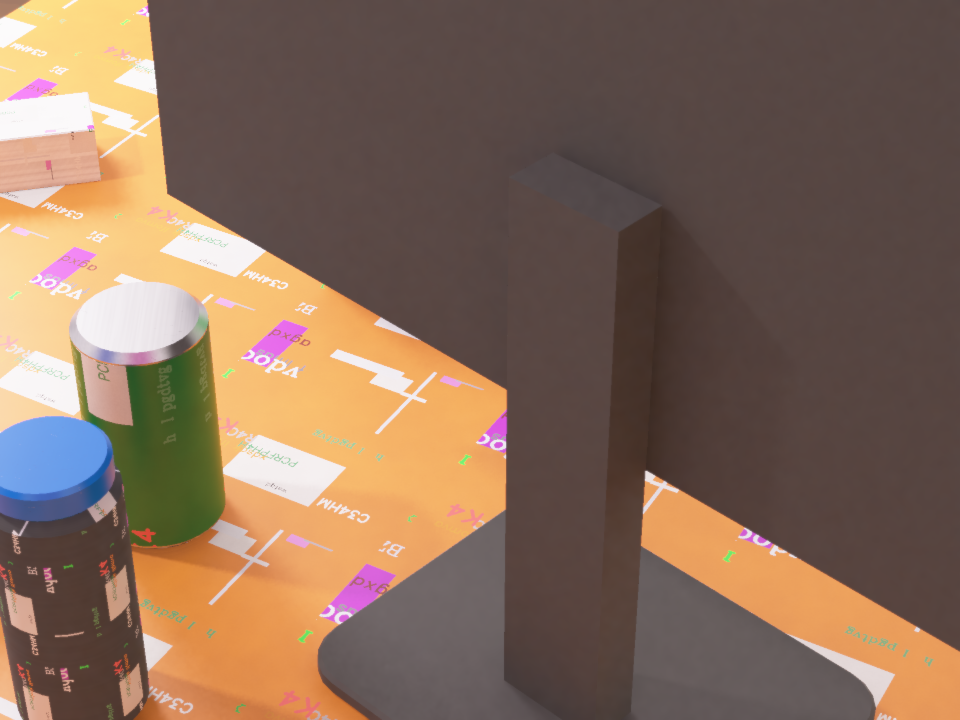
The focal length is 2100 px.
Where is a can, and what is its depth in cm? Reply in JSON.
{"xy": [153, 406], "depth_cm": 98.9}
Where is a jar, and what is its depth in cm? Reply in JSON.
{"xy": [68, 575], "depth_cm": 87.7}
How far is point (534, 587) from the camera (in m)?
0.91
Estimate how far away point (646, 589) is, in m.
1.01
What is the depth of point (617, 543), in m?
0.87
